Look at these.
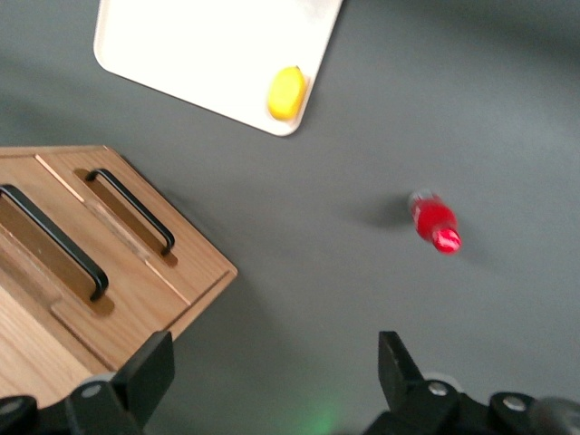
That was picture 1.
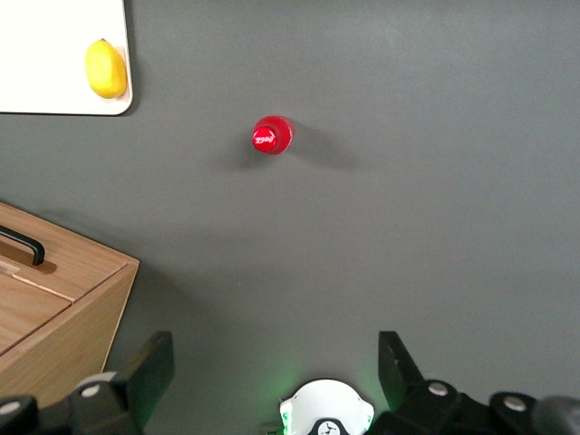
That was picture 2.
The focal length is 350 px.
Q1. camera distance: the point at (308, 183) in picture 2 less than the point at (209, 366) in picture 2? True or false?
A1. True.

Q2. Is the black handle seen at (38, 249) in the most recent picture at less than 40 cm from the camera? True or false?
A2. False.

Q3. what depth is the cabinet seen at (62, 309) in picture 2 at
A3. 46 cm.

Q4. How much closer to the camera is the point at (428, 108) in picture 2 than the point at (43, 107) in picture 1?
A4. 10 cm.

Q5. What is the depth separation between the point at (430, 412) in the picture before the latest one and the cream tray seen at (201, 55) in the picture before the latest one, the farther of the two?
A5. 48 cm.

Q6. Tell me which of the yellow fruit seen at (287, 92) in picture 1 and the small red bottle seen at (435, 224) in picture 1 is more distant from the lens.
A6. The yellow fruit.

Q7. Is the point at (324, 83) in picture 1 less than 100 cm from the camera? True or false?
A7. True.

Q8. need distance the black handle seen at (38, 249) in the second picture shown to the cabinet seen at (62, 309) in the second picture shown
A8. 11 cm.

